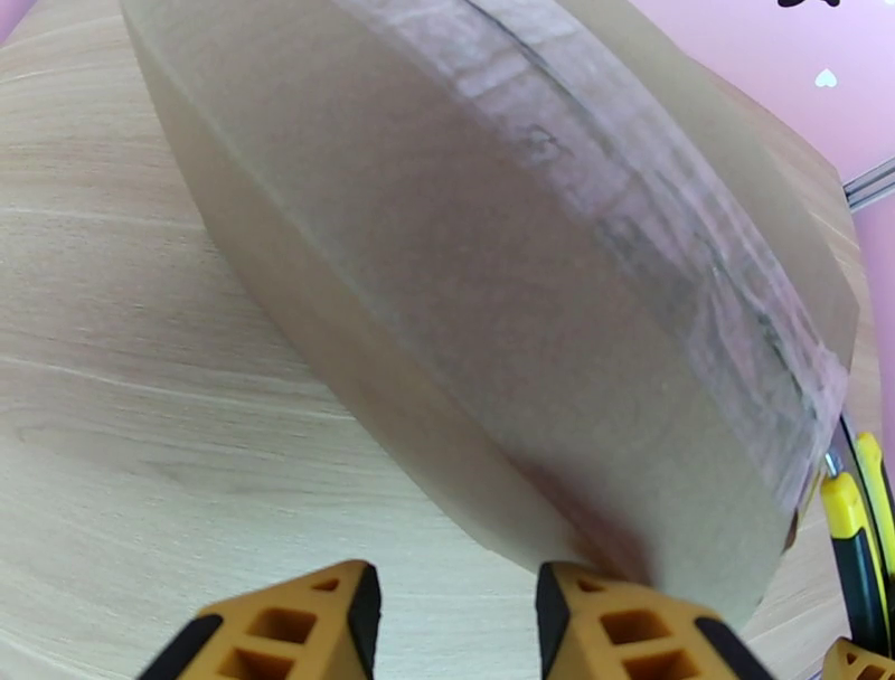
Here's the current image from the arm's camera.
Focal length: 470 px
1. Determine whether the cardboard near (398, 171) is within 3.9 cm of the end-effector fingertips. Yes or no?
no
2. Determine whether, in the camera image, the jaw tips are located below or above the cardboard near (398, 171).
below
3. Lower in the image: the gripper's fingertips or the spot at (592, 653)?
the spot at (592, 653)
